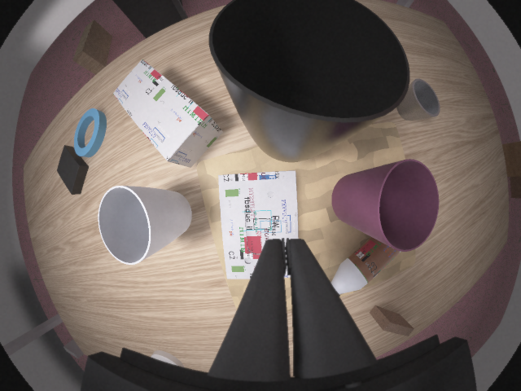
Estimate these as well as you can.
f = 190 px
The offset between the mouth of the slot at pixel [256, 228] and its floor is 0.005 meters.
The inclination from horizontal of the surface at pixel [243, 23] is 90°.
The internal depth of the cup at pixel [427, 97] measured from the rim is 0.064 meters.
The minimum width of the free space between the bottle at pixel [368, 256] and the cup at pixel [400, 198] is 0.019 meters.
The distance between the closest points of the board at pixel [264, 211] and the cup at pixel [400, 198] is 0.055 meters.
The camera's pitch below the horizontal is 87°.
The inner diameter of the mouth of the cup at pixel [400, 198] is 0.085 meters.
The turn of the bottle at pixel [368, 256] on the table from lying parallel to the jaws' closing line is 39°.
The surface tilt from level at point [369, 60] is 90°.
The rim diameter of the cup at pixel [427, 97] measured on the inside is 0.063 meters.
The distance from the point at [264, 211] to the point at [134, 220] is 0.201 meters.
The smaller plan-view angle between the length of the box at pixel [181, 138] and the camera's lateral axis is 44°.
